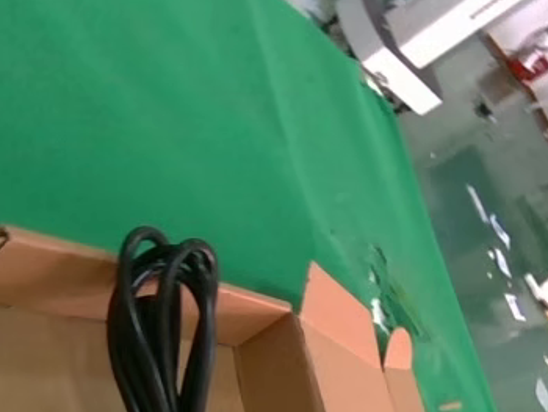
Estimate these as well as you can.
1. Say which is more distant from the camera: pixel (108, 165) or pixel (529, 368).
Pixel (529, 368).
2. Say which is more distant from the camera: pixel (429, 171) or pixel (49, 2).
Pixel (429, 171).
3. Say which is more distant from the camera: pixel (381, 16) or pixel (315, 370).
Pixel (381, 16).
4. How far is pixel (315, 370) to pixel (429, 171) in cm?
Roughly 312.5 cm.
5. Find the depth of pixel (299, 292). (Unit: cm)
Roughly 47.0 cm.
